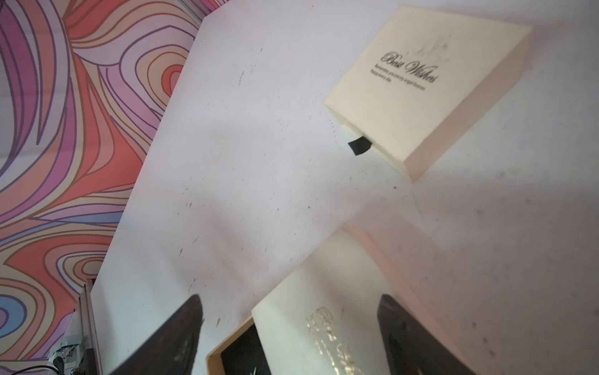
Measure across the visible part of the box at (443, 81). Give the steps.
Real span ≈ 8.6 cm
Opposite edges: (380, 30), (483, 114)
Span in pixels = sqrt((483 - 380)^2 + (114 - 30)^2) = 133 px
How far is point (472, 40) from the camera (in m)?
0.11
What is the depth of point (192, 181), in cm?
33.9
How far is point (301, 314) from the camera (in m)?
0.13
